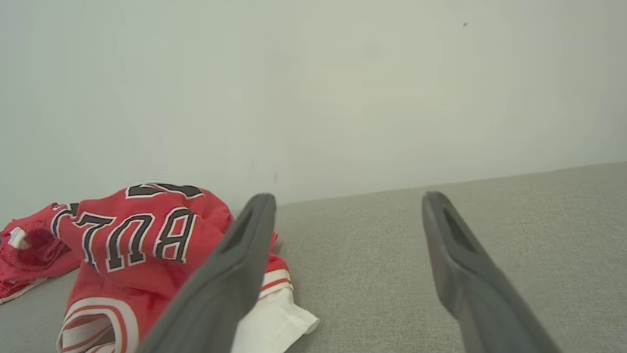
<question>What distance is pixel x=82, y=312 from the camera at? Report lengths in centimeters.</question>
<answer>About 31.3 centimeters.</answer>
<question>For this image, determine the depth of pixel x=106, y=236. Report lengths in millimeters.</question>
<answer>About 299 millimeters.</answer>
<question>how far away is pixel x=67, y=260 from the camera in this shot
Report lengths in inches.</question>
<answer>About 20.9 inches.</answer>
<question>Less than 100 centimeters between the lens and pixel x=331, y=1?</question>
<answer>Yes.</answer>
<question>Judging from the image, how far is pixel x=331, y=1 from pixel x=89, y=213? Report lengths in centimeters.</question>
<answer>About 45.5 centimeters.</answer>
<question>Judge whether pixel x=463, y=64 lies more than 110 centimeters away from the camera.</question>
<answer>No.</answer>
